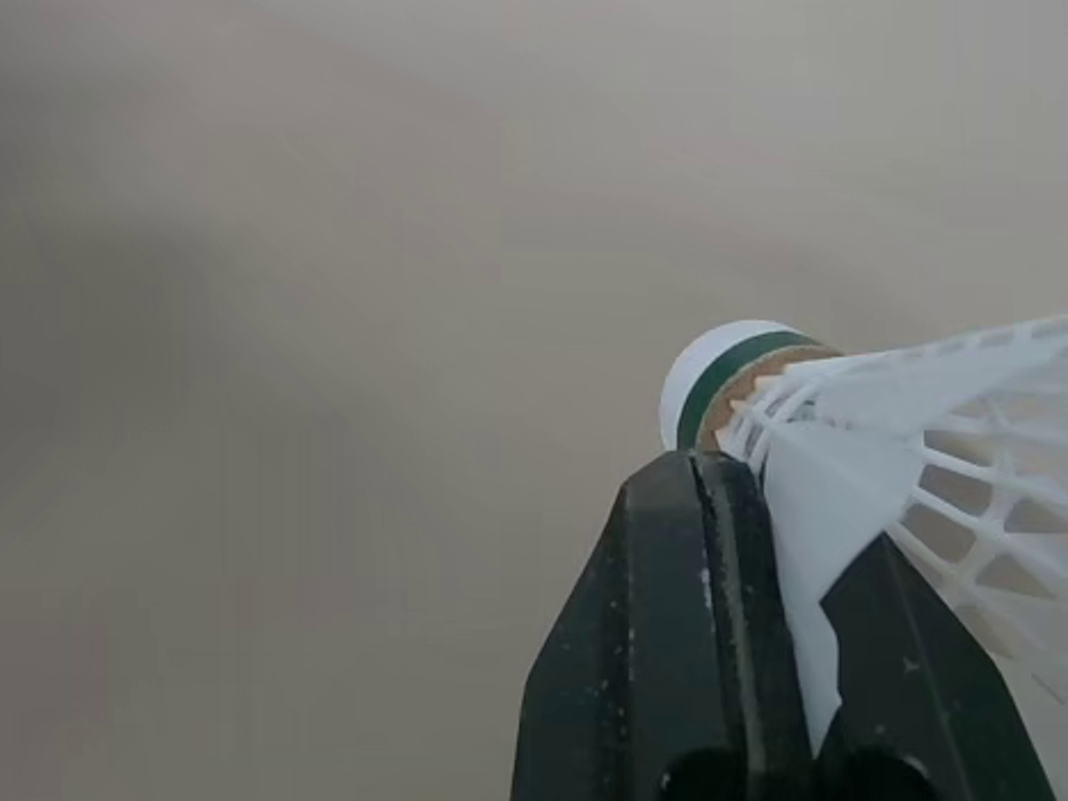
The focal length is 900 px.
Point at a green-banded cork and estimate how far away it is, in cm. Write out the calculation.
Location: (716, 371)
Opposite edges: (661, 429), (792, 327)
Apparent size = √((792 − 661)² + (429 − 327)²) = 166 px
Actual size ≈ 2.3 cm
Depth = focal length × actual size ÷ apparent size = 900 × 2.3 ÷ 166 = 12.5 cm
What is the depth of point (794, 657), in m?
0.06
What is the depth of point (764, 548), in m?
0.07
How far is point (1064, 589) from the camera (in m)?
0.10
